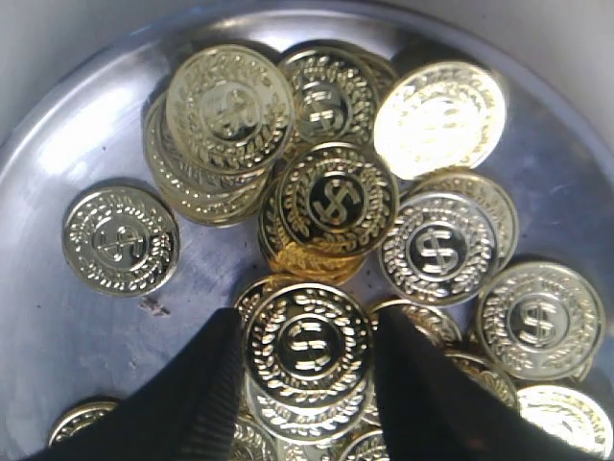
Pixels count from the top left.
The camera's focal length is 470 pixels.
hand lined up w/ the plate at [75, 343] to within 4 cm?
no
